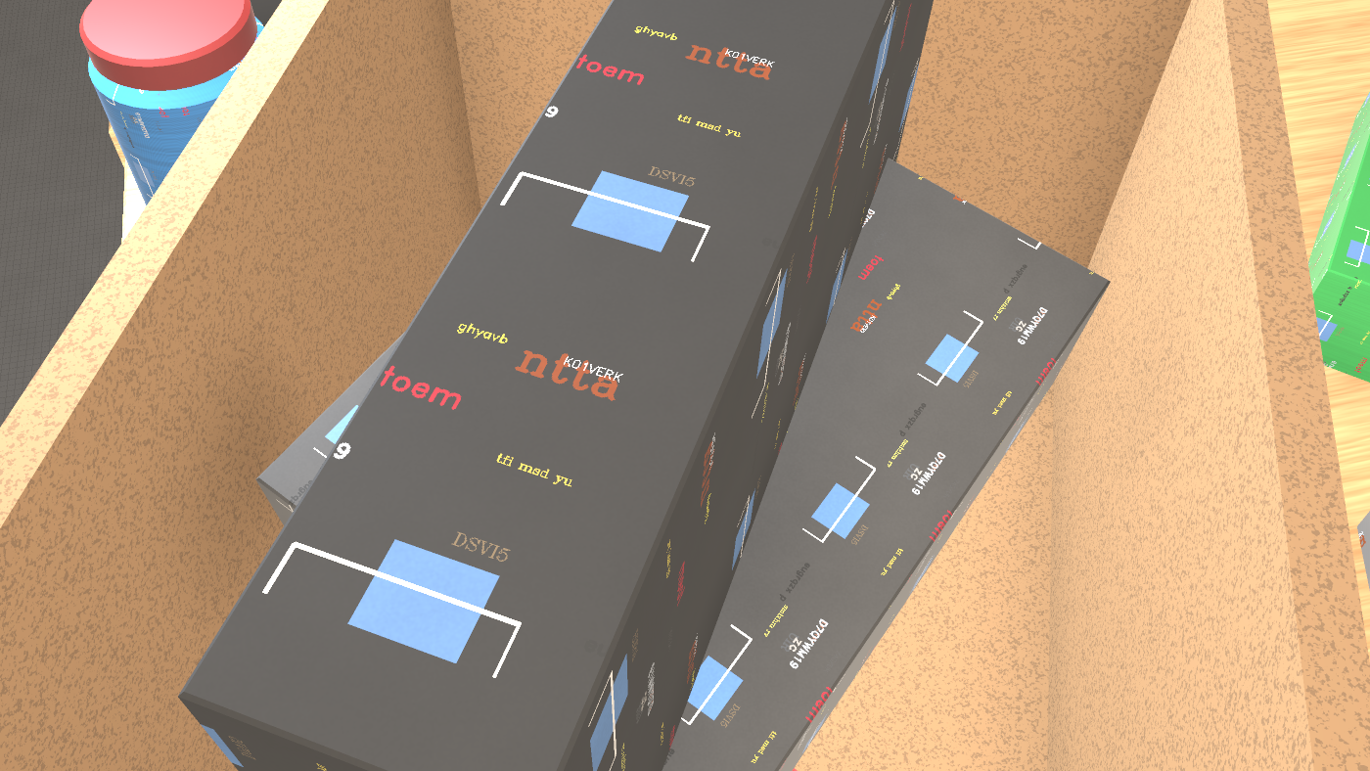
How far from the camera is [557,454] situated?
21.0 cm

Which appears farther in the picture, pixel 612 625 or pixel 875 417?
pixel 875 417

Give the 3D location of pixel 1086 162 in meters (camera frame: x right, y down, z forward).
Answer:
(0.159, -0.088, 0.500)

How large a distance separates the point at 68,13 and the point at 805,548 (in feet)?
7.289

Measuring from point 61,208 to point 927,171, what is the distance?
5.569 ft

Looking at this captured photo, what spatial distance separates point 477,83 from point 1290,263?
331 millimetres

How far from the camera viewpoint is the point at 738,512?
0.983ft

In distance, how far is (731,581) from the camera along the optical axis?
0.335 metres

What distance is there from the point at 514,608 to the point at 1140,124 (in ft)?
1.230

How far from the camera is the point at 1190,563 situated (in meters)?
0.338

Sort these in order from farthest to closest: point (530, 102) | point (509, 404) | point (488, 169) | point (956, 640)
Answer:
point (488, 169), point (530, 102), point (956, 640), point (509, 404)

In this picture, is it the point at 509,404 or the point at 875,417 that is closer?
the point at 509,404

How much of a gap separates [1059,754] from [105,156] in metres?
1.868

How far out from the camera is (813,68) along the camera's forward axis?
0.871 feet

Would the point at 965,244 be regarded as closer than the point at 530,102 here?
Yes

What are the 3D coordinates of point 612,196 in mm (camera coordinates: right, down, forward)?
(-14, -36, 243)

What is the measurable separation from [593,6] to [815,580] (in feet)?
0.849

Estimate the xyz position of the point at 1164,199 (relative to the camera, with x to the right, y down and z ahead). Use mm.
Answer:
(163, -64, 431)

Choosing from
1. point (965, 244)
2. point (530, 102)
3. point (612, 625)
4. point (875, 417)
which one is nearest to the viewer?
point (612, 625)

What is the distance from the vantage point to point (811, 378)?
368mm

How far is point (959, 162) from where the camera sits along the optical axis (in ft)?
1.681

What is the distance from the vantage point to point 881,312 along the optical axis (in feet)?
1.247

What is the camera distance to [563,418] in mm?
214
